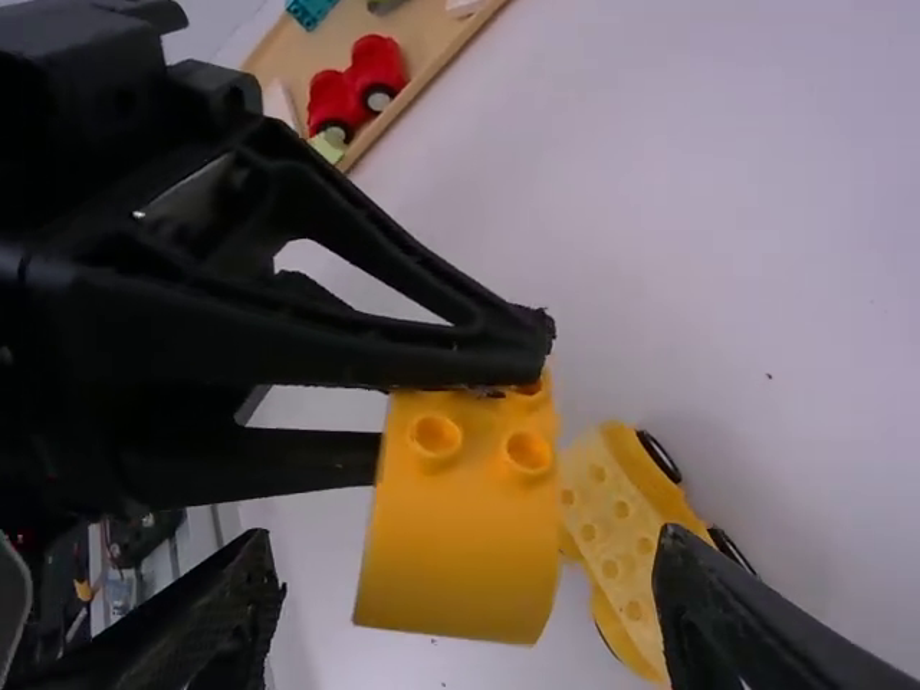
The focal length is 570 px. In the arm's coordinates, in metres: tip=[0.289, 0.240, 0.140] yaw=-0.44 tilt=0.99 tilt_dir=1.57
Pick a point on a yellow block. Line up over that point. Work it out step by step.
Yellow block: at (460, 552)
Going straight down, the gripper lands at: (465, 558)
Offset right in the picture ≈ 0.002 m
Offset up in the picture ≈ 0.001 m
Picture right, in the arm's axes = (cos(yaw), sin(yaw)) = (cos(-0.44), sin(-0.44)) = (0.905, -0.426)
Picture up, in the arm's axes = (-sin(yaw), cos(yaw)) = (0.426, 0.905)
Move = offset right * picture right + offset up * picture up = 0.002 * (0.905, -0.426) + 0.001 * (0.426, 0.905) = (0.002, 0.000) m
Goal = tip + move = (0.289, 0.240) + (0.002, 0.000) = (0.291, 0.240) m
Length of the move = sqrt(0.002^2 + 0.000^2) = 0.002 m
Lined up before moving (within 0.02 m)? 0.002 < 0.02, so yes
